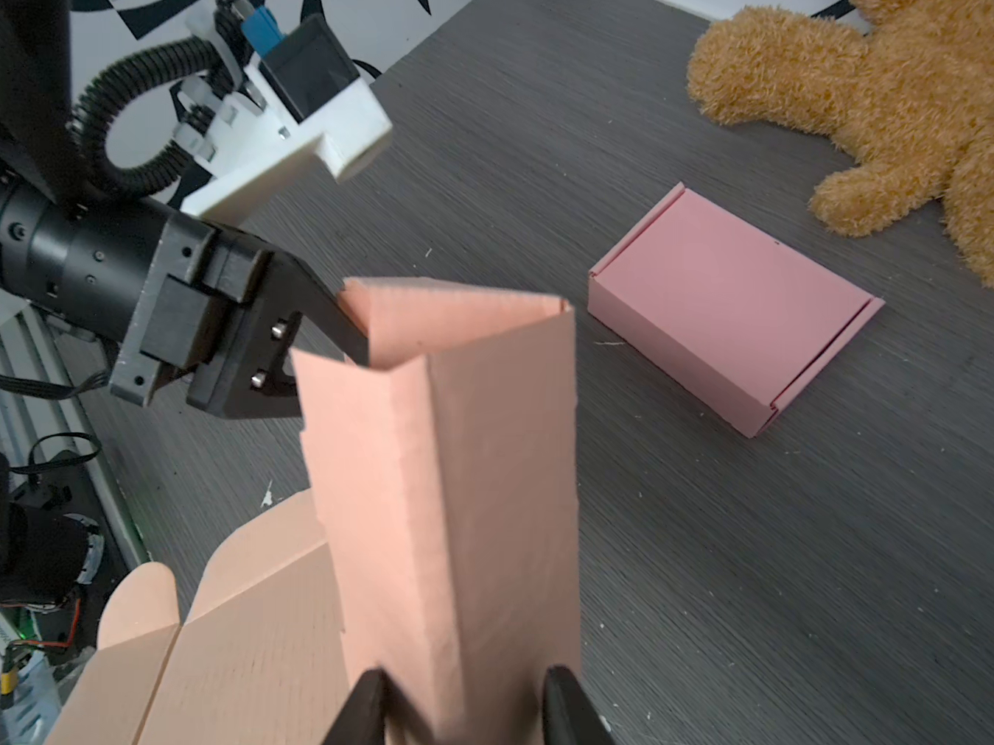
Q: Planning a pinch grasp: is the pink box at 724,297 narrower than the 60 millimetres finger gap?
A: No.
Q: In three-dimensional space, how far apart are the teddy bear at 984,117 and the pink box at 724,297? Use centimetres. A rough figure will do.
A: The distance is about 19 centimetres.
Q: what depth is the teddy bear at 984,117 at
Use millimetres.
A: Roughly 321 millimetres.
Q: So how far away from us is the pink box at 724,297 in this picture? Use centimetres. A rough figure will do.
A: It's roughly 33 centimetres from the lens.
